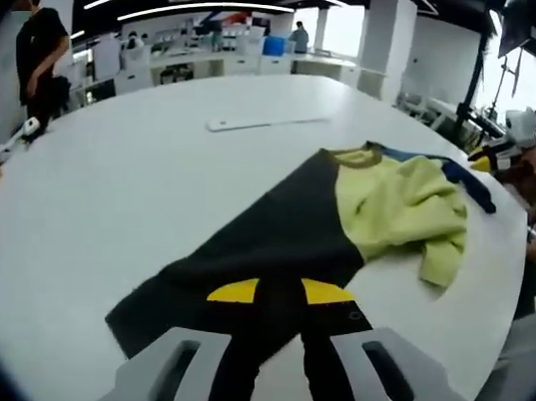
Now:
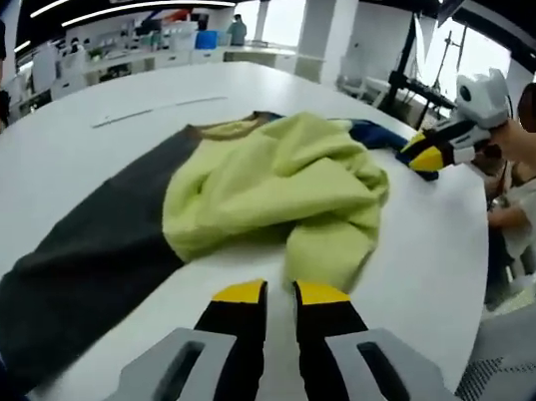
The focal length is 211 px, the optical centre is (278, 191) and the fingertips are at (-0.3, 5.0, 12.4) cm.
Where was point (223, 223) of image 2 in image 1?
[394, 238]
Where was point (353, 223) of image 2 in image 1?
[453, 243]
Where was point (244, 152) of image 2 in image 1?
[391, 186]
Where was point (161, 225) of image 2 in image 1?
[347, 238]
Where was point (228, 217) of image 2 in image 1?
[396, 235]
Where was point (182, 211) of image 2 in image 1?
[352, 227]
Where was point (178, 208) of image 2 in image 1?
[350, 225]
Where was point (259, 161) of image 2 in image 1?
[399, 194]
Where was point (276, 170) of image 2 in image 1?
[407, 201]
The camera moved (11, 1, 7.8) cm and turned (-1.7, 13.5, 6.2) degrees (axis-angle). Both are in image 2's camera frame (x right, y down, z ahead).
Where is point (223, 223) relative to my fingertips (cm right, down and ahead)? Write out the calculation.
In image 1: (394, 238)
Lens distortion: too large to triangulate
Depth by eye ≈ 13.1 cm
Right of the camera ≈ -3.6 cm
Down from the camera ≈ 2.1 cm
From the fingertips = (right, down, depth) - fingertips = (-3.6, 2.1, 13.1) - (-0.3, 5.0, 12.4) = (-3.3, -2.9, 0.7) cm
Is that point where the fingertips would close? no
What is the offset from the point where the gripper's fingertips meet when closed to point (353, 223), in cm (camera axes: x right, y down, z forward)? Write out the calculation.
In image 1: (453, 243)
Lens distortion: too large to triangulate
Depth by eye ≈ 15.5 cm
Right of the camera ≈ 5.8 cm
Down from the camera ≈ 2.5 cm
From the fingertips = (right, down, depth) - fingertips = (5.8, 2.5, 15.5) - (-0.3, 5.0, 12.4) = (6.1, -2.5, 3.1) cm
Is that point where the fingertips would close? no
